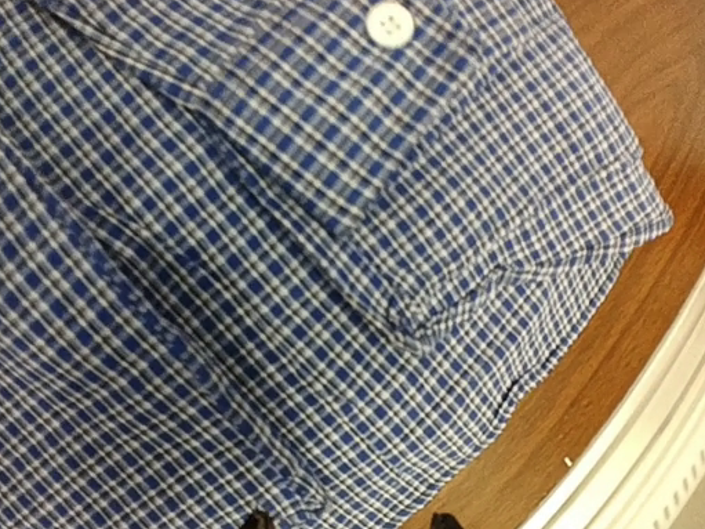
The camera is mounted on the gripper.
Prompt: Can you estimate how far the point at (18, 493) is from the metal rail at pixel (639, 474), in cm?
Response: It's about 26.9cm.

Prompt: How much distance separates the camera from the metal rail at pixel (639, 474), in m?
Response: The camera is 0.194m from the metal rail at pixel (639, 474).

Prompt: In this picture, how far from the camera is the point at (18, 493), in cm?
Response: The point at (18, 493) sits about 9.8cm away.

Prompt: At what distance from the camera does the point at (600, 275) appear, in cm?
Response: I'd estimate 16.8cm.

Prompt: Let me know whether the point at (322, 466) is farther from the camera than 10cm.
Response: Yes

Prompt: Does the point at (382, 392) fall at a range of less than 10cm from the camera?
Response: No

